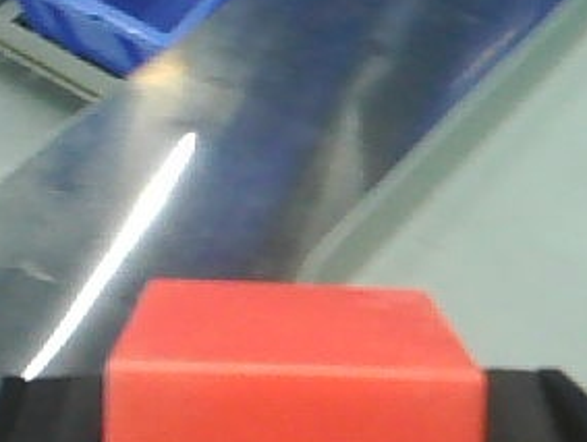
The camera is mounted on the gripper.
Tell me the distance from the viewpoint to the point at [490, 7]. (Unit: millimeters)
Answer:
Maybe 432 mm.
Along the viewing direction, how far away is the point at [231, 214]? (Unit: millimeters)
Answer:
Roughly 371 mm.
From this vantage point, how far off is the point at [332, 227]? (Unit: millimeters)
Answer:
Estimated at 361 mm.
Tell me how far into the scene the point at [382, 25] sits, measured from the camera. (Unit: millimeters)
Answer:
About 433 mm from the camera.
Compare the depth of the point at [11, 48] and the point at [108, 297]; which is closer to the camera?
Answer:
the point at [108, 297]
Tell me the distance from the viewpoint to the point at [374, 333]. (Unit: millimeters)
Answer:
Estimated at 103 mm.
